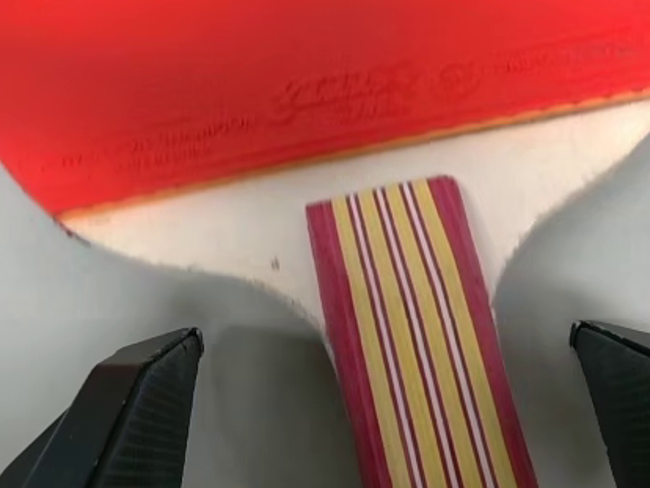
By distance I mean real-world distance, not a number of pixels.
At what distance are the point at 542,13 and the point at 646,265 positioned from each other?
51 mm

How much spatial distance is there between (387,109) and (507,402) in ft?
0.180

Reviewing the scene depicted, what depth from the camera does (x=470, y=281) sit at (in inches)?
3.65

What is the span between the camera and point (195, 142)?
11.0cm

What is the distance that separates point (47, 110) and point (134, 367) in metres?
0.057

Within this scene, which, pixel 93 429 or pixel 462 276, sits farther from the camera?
pixel 462 276

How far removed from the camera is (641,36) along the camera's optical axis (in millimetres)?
113

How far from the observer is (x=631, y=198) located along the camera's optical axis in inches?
4.85

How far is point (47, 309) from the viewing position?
0.115m

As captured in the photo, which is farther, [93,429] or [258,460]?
[258,460]

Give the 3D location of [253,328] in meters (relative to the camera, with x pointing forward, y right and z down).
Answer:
(0.115, -0.013, 0.016)

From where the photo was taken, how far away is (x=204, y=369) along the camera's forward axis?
0.111m

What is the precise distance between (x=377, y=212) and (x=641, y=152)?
0.063m

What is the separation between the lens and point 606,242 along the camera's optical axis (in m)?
0.119

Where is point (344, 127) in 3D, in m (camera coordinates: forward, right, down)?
(0.110, 0.003, -0.020)

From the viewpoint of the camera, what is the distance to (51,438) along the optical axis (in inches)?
2.58

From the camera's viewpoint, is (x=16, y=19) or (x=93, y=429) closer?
(x=93, y=429)

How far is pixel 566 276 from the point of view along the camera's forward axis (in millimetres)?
112

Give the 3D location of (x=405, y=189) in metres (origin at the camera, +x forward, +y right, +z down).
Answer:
(0.101, 0.013, -0.009)

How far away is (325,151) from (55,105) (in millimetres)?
49

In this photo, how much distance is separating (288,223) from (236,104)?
0.97 inches
